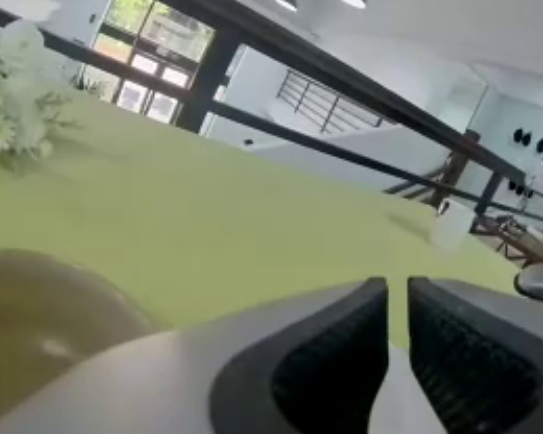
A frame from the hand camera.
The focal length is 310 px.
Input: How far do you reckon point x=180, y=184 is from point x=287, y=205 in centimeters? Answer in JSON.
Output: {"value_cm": 16.1}
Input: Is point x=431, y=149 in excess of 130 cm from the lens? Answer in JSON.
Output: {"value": true}
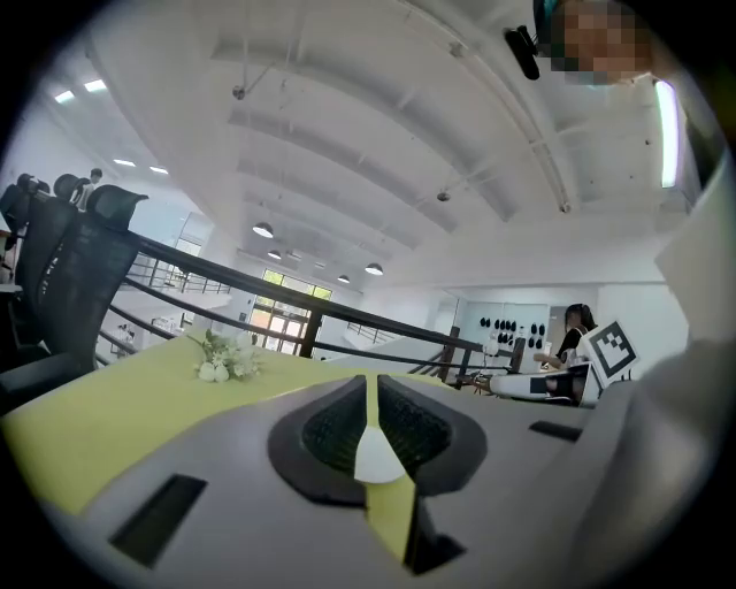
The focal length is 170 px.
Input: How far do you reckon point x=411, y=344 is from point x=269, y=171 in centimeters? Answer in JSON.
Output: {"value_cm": 486.7}
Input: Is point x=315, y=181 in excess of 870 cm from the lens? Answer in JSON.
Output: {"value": false}
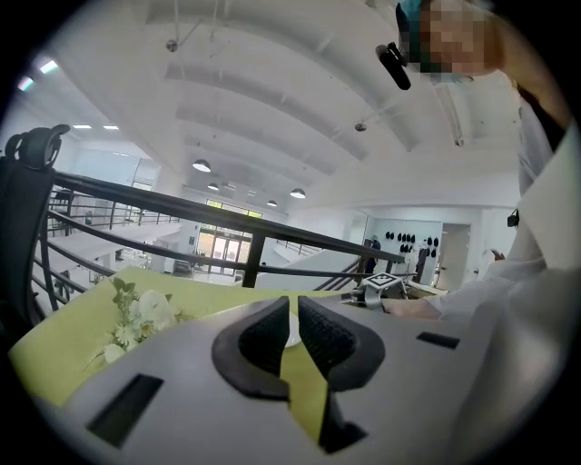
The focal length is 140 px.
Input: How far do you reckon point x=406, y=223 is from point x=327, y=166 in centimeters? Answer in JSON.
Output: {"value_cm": 325.9}
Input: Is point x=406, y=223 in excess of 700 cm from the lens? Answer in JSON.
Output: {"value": false}
